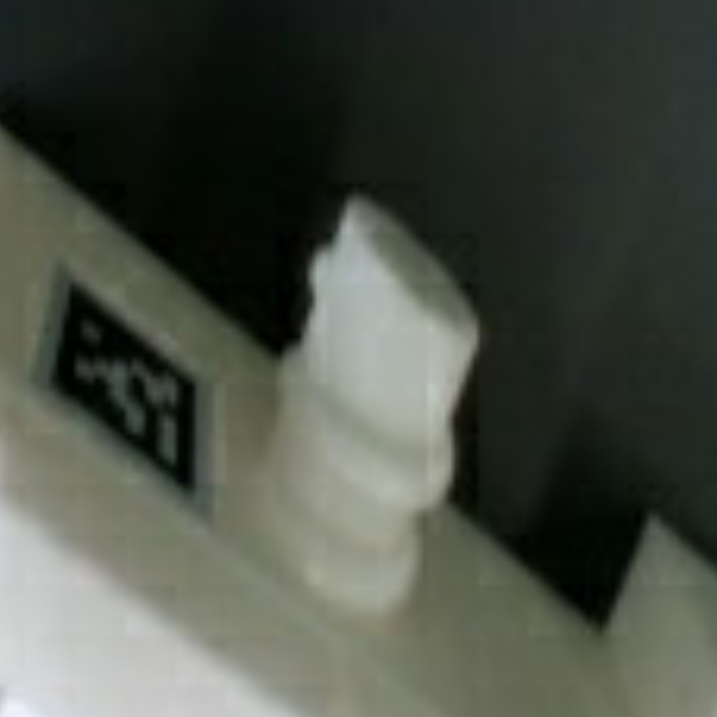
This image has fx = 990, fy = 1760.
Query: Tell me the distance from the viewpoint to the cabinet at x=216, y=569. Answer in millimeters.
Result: 117
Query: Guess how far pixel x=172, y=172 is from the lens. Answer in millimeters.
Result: 157
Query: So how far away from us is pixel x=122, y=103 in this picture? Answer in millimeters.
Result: 153
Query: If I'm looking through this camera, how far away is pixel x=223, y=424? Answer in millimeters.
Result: 138
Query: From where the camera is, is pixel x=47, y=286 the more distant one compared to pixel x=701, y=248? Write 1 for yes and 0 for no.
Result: 0
